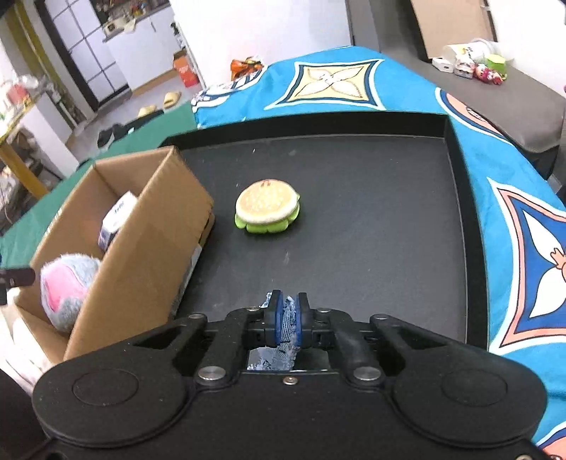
Based on the image, is the burger toy more than 4 in across?
1. Yes
2. No
2. No
Going by the image alone, is the tray near x=456, y=198 on the right or the left of the burger toy?
1. left
2. right
2. right
